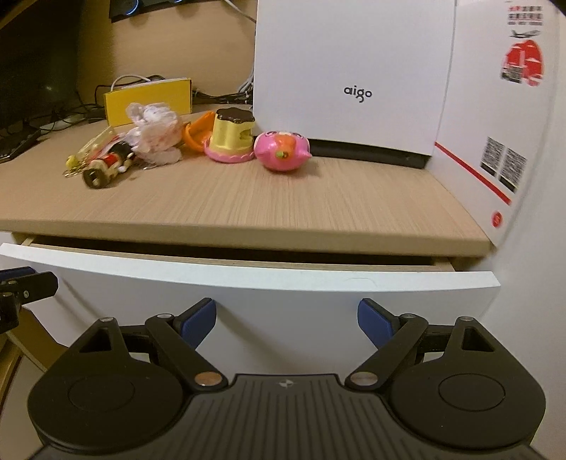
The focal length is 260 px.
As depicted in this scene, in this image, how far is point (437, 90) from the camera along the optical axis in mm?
216

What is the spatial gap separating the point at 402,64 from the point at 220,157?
0.211m

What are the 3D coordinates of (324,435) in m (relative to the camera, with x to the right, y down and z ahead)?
(0.007, 0.036, 0.040)

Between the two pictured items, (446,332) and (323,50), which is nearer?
(446,332)

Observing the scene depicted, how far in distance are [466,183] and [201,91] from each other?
571mm

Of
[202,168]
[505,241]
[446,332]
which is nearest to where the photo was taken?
[446,332]

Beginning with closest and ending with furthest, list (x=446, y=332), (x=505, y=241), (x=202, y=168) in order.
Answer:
1. (x=446, y=332)
2. (x=505, y=241)
3. (x=202, y=168)

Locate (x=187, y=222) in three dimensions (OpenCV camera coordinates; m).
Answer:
(-0.067, -0.016, 0.164)

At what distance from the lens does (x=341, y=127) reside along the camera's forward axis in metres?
0.252

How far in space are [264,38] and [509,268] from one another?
0.296 meters

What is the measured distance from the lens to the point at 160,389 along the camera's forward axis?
0.050 metres

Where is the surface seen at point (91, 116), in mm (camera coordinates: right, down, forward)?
(-513, -339, 479)

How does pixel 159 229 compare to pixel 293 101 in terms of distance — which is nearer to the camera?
pixel 159 229

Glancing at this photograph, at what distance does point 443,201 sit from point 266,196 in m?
0.163

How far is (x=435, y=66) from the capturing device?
7.81 inches

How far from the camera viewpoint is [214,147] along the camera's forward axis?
24.0 cm

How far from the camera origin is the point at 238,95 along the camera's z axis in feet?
1.670

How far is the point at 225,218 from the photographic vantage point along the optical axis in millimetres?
170

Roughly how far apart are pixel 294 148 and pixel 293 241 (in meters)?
0.090

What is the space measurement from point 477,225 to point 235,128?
23.8 centimetres

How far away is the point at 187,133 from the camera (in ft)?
0.799

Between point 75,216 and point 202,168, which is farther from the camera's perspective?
point 202,168

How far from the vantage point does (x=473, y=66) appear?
157 mm
